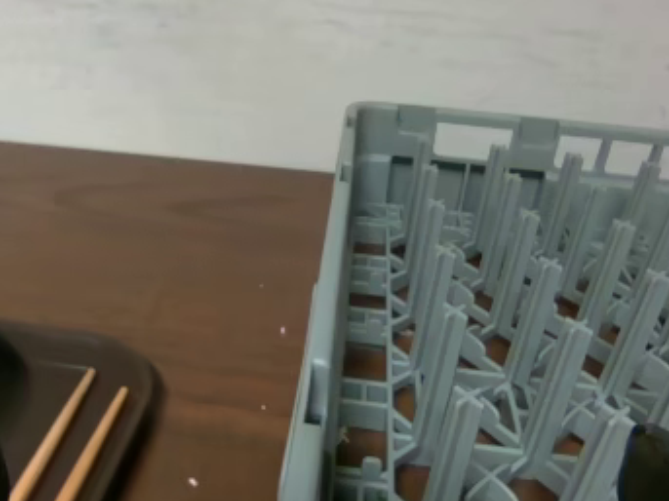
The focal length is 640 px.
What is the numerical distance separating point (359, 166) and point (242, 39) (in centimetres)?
16.8

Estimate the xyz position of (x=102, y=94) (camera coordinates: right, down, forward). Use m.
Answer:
(-0.220, -0.148, 0.586)

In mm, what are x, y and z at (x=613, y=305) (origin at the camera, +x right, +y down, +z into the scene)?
(184, 36, 430)

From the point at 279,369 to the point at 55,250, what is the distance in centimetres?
20.4

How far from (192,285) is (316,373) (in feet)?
0.799

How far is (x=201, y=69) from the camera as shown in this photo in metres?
0.572

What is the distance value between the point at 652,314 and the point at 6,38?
570mm

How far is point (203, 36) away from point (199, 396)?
1.156ft

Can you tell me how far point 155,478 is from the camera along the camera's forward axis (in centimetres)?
28.9

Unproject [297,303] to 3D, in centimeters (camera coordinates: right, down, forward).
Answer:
(-2.5, 3.5, 42.1)

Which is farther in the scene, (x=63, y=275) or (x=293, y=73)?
(x=293, y=73)

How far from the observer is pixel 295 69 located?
1.868ft

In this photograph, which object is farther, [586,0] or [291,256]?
[586,0]

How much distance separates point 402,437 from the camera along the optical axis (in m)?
0.309

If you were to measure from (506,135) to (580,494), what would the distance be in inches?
13.45

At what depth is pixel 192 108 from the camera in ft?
1.933

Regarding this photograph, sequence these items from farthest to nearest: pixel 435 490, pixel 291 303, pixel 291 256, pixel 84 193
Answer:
pixel 84 193
pixel 291 256
pixel 291 303
pixel 435 490

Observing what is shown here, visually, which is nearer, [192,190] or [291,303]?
[291,303]

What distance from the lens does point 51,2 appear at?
0.550m

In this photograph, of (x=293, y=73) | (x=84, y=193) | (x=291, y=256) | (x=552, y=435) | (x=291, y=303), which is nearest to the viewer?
(x=552, y=435)

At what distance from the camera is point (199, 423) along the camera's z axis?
0.322 metres

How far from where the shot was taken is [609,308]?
1.398ft

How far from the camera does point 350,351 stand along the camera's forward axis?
36.7 centimetres
